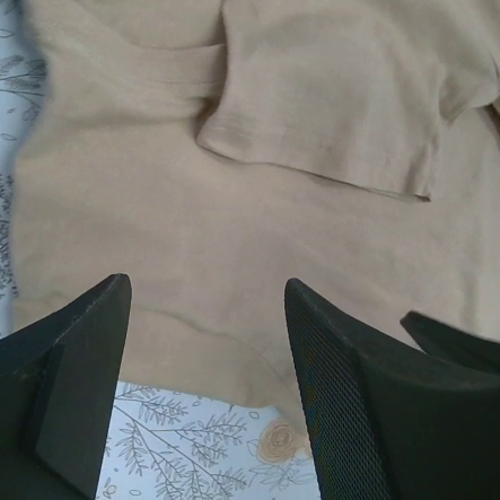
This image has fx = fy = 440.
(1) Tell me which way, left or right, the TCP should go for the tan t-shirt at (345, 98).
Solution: Right for the tan t-shirt at (345, 98).
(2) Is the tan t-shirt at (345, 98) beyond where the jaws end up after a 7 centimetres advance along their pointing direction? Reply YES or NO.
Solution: YES
